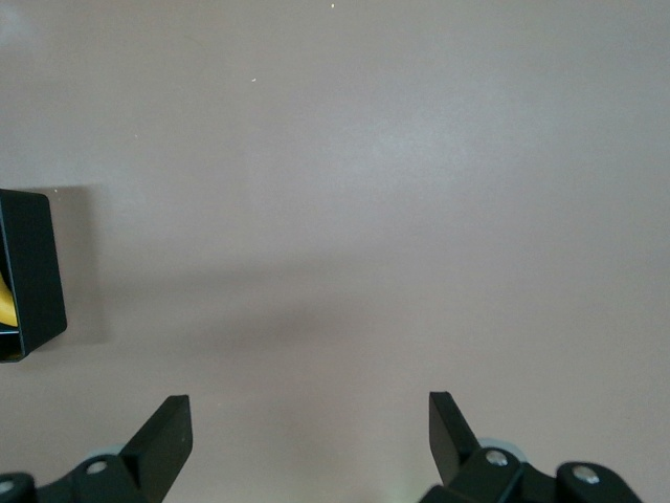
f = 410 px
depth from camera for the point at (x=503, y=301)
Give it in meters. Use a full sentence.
The point at (x=503, y=301) lies at roughly 0.628 m from the camera.
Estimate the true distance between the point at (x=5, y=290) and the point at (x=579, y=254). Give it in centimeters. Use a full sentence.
distance from the point at (x=5, y=290) to the point at (x=579, y=254) is roughly 84.5 cm
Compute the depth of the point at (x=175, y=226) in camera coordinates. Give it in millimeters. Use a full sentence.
The depth of the point at (x=175, y=226) is 626 mm.
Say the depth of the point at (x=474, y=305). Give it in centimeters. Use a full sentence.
Measured from the camera, the point at (x=474, y=305) is 63.1 cm away.
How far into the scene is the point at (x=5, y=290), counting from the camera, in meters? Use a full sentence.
Relative to the camera, the point at (x=5, y=290) sits at a depth of 0.572 m.
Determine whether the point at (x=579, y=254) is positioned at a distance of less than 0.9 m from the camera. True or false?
true
